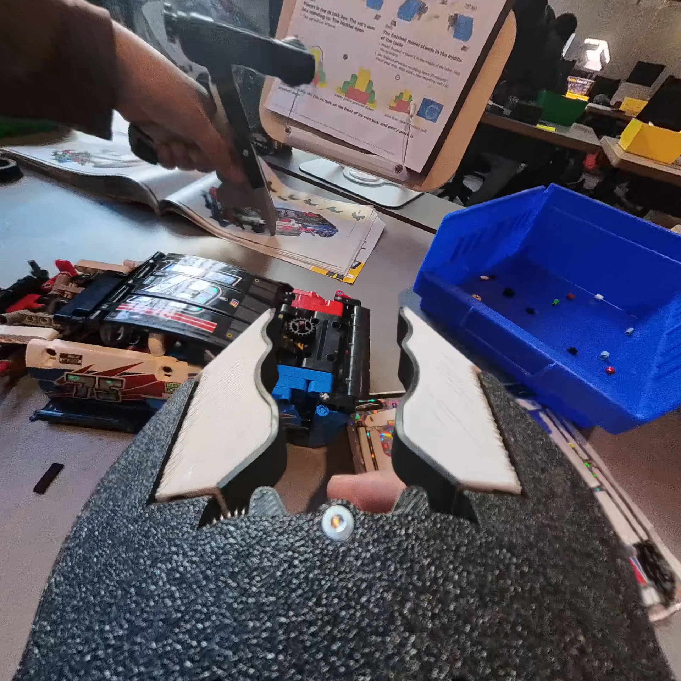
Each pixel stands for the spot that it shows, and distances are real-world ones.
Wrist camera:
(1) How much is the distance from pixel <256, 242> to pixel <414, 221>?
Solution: 27.9 cm
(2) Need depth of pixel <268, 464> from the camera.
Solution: 7.0 cm
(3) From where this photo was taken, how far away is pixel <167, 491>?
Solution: 6.0 cm
